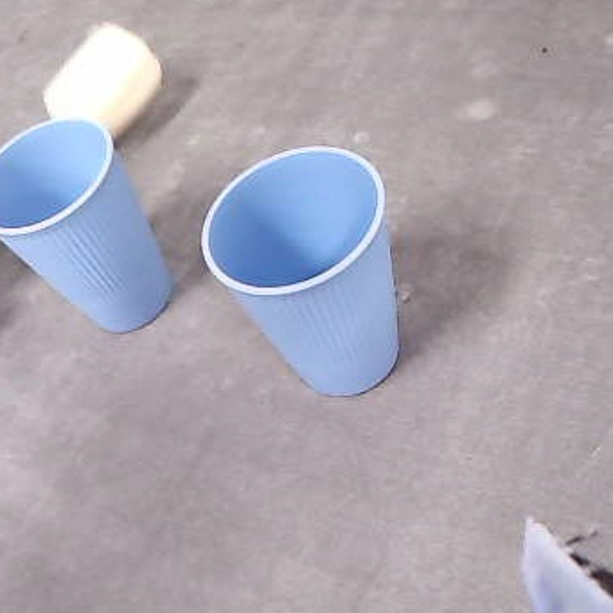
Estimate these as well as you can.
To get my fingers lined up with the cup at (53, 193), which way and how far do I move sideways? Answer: Left 4.6 in.
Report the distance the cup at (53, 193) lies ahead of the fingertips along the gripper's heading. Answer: 14.4 in.
